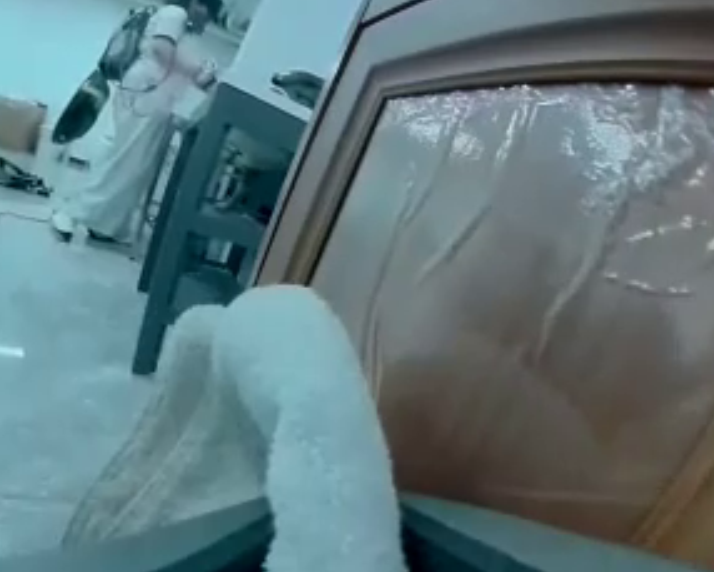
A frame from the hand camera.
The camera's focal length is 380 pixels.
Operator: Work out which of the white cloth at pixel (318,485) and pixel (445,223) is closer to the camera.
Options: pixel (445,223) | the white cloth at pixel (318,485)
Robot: the white cloth at pixel (318,485)
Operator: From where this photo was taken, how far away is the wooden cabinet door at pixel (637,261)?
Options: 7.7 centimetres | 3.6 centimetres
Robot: 7.7 centimetres
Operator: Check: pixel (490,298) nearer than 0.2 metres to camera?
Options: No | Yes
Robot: Yes
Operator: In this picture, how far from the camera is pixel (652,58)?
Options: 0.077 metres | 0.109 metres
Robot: 0.077 metres
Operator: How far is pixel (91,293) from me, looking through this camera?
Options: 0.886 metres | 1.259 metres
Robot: 1.259 metres
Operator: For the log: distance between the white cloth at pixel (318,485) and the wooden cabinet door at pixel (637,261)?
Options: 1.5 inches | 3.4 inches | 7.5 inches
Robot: 3.4 inches
